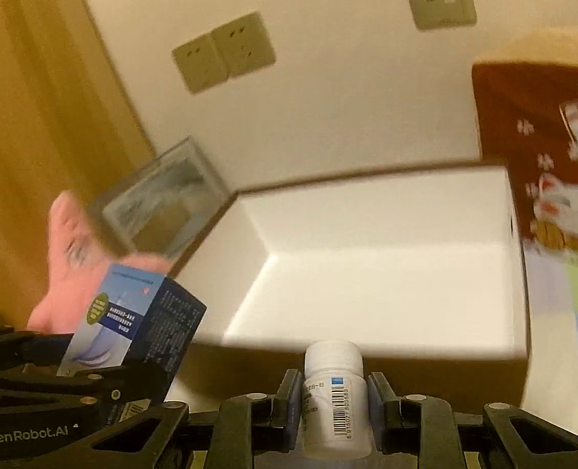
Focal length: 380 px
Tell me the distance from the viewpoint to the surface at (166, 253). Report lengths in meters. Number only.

0.630

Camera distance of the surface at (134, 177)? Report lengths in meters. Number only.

0.613

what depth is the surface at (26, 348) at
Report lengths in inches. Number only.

7.1

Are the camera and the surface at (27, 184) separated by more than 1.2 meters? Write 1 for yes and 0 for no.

0

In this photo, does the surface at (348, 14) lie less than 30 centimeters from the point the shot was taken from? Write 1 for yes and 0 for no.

0

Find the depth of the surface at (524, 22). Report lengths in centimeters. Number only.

38.4

